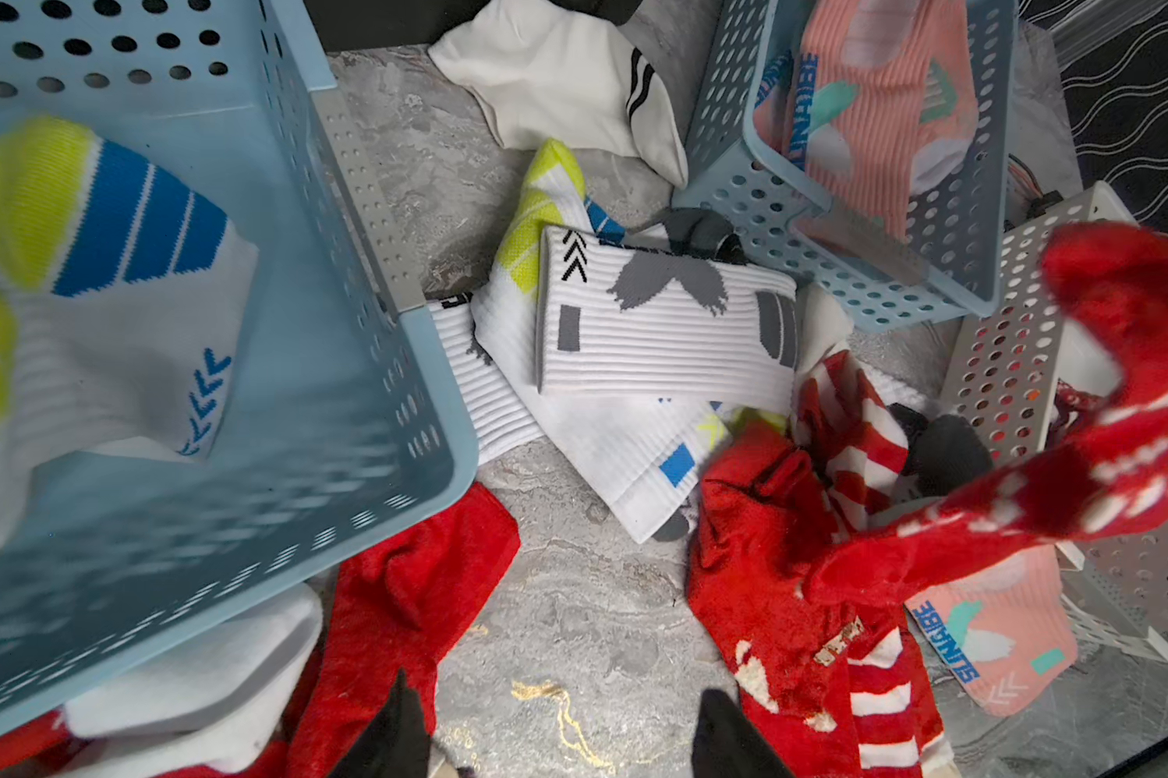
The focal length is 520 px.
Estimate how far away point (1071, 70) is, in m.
0.643
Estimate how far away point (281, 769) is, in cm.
19.3
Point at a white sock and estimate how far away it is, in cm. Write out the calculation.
Location: (555, 75)
Opposite edges: (520, 148), (636, 48)
Apparent span = sqrt((636 - 520)^2 + (148 - 48)^2) = 153 px
Actual span: about 8.6 cm
Depth = focal length * actual span / apparent span = 520 * 8.6 / 153 = 29.2 cm
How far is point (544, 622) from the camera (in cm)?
27.6
